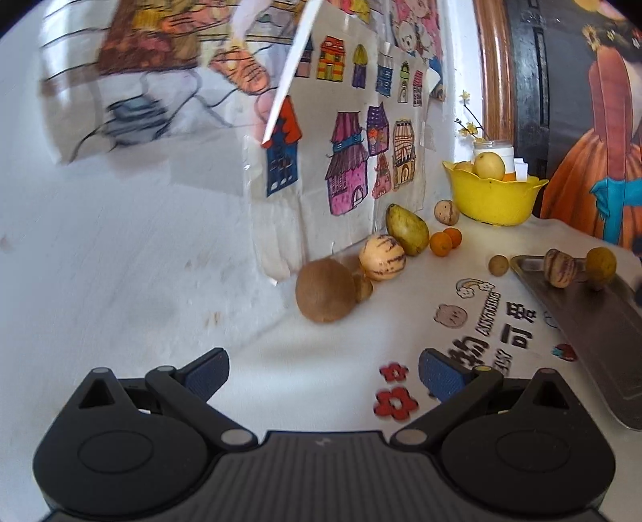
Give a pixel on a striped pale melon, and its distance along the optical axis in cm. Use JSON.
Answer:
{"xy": [382, 256], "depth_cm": 31.4}

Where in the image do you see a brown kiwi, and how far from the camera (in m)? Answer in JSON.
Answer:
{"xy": [324, 290], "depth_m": 0.256}

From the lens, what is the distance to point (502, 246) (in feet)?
1.35

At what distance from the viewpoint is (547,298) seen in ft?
0.92

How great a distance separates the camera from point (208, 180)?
0.18m

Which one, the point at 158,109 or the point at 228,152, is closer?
the point at 158,109

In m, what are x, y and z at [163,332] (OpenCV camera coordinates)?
(-0.111, 0.037, 0.184)

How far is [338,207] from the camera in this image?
30.6cm

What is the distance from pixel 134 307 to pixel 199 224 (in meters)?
0.07

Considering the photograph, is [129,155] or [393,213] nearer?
[129,155]

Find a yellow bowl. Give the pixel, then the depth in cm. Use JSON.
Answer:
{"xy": [495, 197], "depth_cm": 43.7}

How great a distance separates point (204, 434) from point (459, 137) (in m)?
0.66

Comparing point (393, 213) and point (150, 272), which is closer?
point (150, 272)

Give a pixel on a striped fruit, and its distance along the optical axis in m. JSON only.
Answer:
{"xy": [559, 267], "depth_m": 0.279}

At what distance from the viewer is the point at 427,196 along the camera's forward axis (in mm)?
508

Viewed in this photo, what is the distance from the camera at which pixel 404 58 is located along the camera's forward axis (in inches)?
12.46

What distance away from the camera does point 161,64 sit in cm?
12.5

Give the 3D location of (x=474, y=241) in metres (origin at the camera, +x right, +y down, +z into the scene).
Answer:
(0.244, -0.060, 0.432)

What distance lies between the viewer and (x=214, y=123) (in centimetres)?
17.2

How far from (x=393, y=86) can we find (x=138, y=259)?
360 millimetres

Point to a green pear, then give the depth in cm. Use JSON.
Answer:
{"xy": [407, 229], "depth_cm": 37.1}

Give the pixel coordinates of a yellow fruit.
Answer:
(601, 264)

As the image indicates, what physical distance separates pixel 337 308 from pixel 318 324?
0.081 feet
